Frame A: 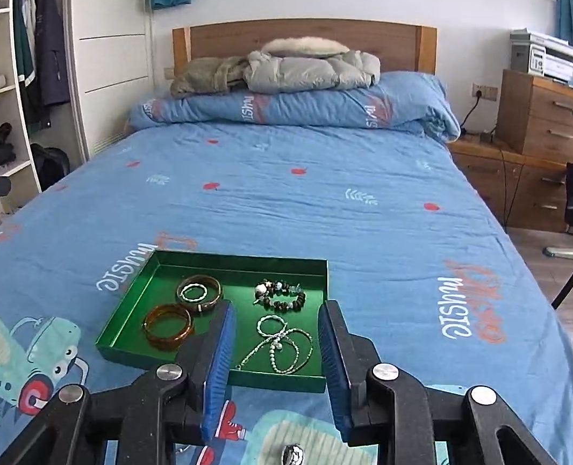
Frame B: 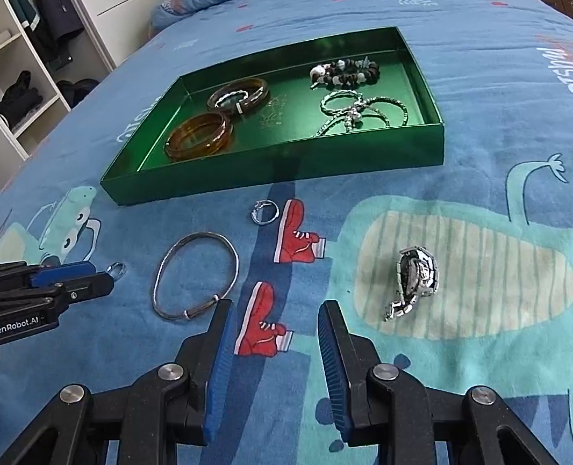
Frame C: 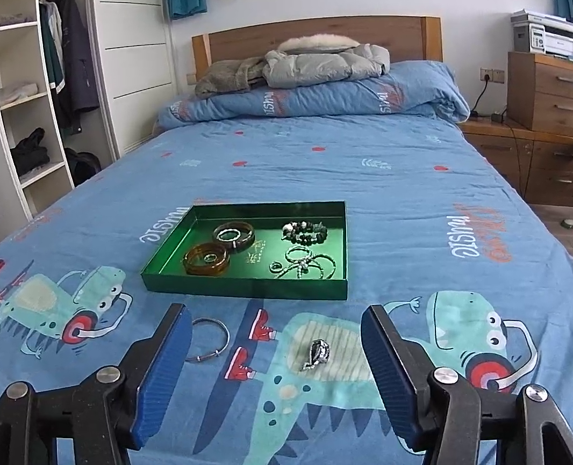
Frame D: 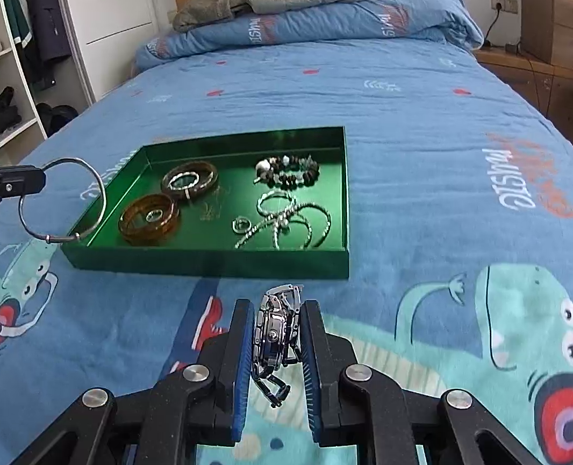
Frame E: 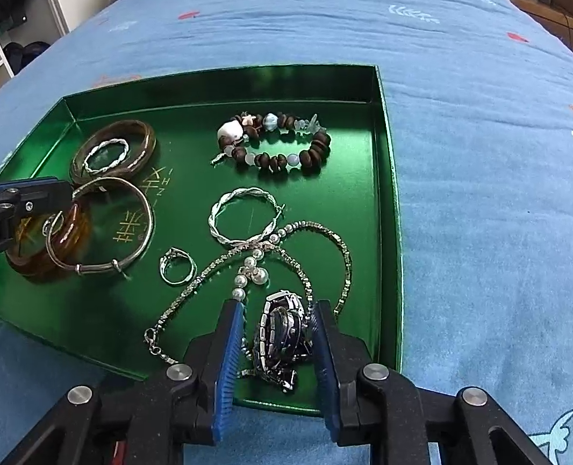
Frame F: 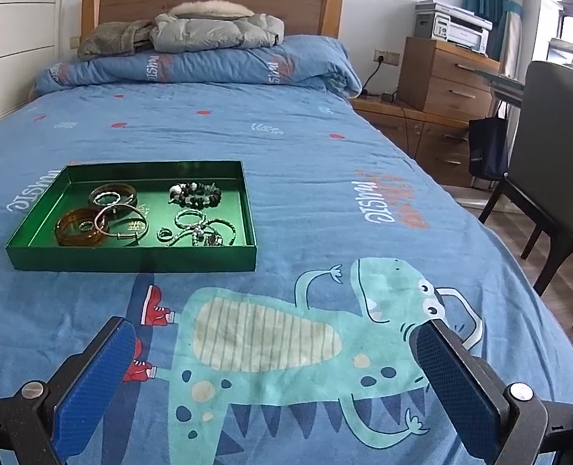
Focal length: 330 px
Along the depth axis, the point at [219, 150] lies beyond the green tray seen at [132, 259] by one foot.
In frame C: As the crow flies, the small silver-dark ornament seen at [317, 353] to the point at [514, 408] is one foot.
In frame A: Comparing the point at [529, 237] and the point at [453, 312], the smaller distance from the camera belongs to the point at [453, 312].
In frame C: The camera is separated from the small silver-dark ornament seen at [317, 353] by one foot.
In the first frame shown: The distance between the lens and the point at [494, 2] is four feet.
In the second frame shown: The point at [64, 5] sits three feet from the camera.
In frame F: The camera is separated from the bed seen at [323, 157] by two feet.
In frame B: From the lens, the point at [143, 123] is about one foot away.
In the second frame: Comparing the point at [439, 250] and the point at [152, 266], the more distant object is the point at [152, 266].
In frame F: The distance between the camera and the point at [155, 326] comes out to one foot.
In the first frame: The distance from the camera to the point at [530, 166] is five feet.
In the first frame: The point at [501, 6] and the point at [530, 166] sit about three feet from each other.
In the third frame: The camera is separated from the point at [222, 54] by six feet.
